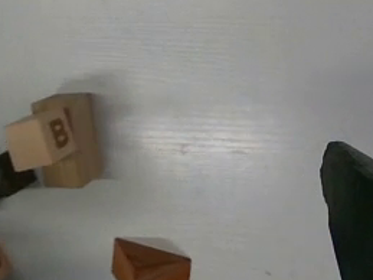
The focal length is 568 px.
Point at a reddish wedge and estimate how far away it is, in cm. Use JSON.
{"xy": [150, 269], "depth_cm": 38.2}
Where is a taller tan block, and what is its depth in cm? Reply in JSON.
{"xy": [83, 139], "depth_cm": 38.3}
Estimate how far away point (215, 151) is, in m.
0.373
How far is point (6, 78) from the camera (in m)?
0.417
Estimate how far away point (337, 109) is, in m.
0.341
